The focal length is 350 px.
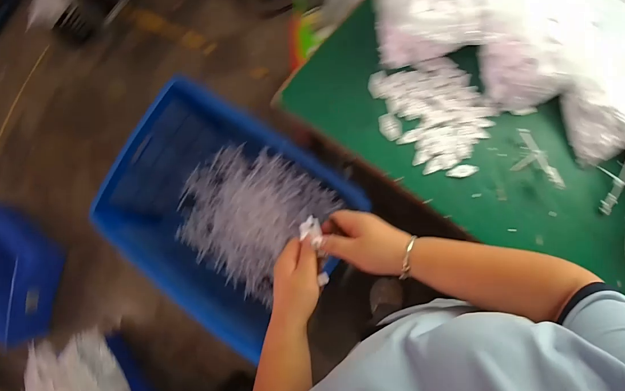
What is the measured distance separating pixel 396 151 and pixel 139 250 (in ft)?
2.87

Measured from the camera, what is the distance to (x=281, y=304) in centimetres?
42.7

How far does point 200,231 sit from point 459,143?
1153mm

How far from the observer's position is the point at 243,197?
1.20 meters

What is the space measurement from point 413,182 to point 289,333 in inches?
15.21

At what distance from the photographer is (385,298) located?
1.27 m

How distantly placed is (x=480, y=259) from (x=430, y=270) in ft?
0.20

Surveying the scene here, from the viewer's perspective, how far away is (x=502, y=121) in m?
0.65

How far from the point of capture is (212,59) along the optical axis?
1.67 m

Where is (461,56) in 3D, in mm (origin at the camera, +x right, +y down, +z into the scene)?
(305, -309, 666)

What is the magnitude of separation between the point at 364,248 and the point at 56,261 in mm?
2062

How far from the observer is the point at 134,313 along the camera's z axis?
156.4 centimetres

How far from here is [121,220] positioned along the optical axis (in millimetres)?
1088

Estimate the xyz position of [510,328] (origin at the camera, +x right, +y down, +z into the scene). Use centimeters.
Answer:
(16.0, 10.5, 23.8)

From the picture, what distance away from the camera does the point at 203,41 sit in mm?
1718

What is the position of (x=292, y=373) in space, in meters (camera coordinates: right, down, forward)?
(-0.030, 0.222, 0.406)

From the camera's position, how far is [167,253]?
1.22 metres
